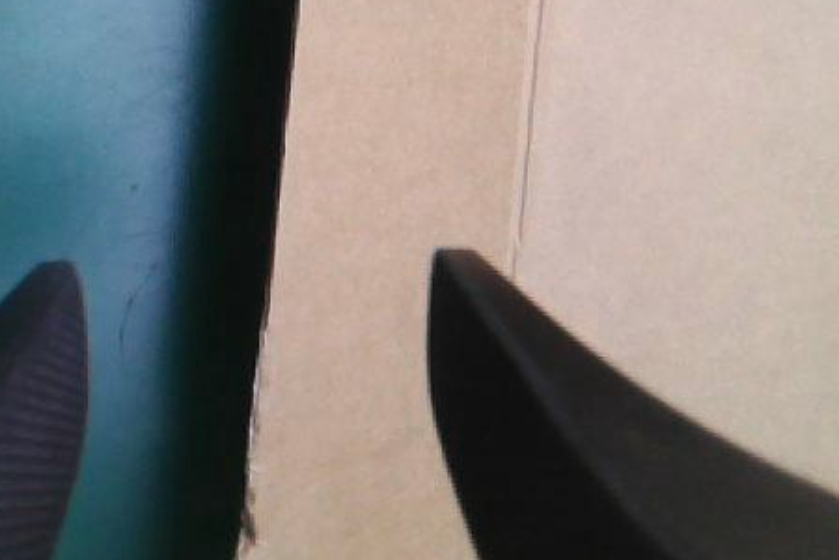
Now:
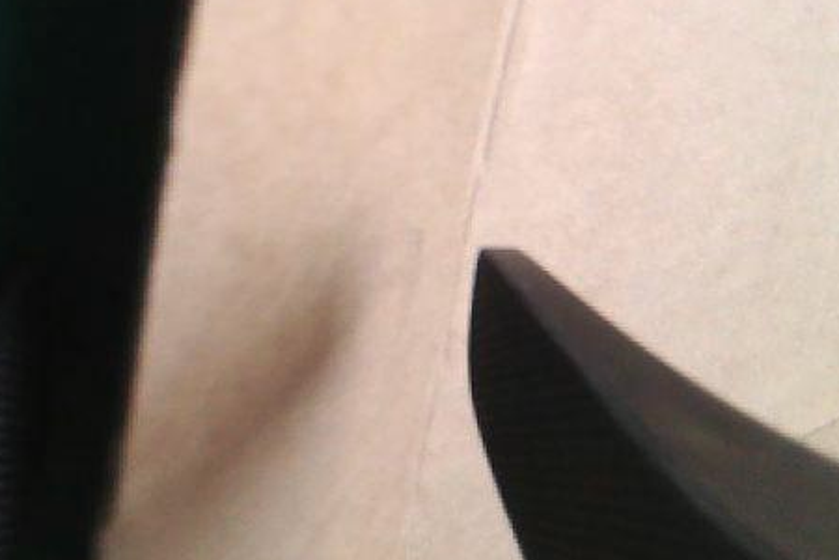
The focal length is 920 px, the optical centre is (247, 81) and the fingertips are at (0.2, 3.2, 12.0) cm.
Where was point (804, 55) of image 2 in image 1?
[820, 198]
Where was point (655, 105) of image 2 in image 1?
[667, 220]
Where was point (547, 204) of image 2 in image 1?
[579, 279]
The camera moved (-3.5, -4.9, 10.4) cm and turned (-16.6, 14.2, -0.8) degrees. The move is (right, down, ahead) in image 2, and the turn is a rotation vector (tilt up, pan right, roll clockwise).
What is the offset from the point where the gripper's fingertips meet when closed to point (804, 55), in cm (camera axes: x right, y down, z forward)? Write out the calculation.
Same point in image 1: (820, 198)
Lens distortion: small
With the camera's turn undone = (820, 198) rotated by (16.6, -14.2, 0.8) degrees = (542, -64)
Shift in x = 542 - 804 = -262 px
Pixels from centre = 542 - 247 = 295 px
Depth = (focal length * move right - pixels from centre * move ahead) / shift = (920 * (-3.5) - 295 * 10.4) / (-262) = (-3220 - 3068) / (-262) = -6288 / (-262) = 24.0 cm
Right of the camera ~ 14.3 cm
Down from the camera ~ -0.7 cm
Offset = (right, down, depth) - fingertips = (14.3, -0.7, 24.0) - (0.2, 3.2, 12.0) = (14.1, -3.9, 12.0) cm
Between the fingers? no
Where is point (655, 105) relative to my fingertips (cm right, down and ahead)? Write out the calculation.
Same point in image 1: (667, 220)
Lens distortion: small
With the camera's turn undone = (667, 220) rotated by (16.6, -14.2, 0.8) degrees = (413, -46)
Shift in x = 413 - 655 = -242 px
Pixels from centre = 413 - 247 = 166 px
Depth = (focal length * move right - pixels from centre * move ahead) / shift = (920 * (-3.5) - 166 * 10.4) / (-242) = (-3220 - 1726.4) / (-242) = -4946.4 / (-242) = 20.4 cm
Right of the camera = (x - centre x) * depth / focal length = (655 - 247) * 20.4 / 920 = 9.0 cm
Down from the camera = (y - centre y) * depth / focal length = (105 - 81) * 20.4 / 920 = 0.5 cm
Offset = (right, down, depth) - fingertips = (9.0, 0.5, 20.4) - (0.2, 3.2, 12.0) = (8.8, -2.7, 8.4) cm
Between the fingers? no
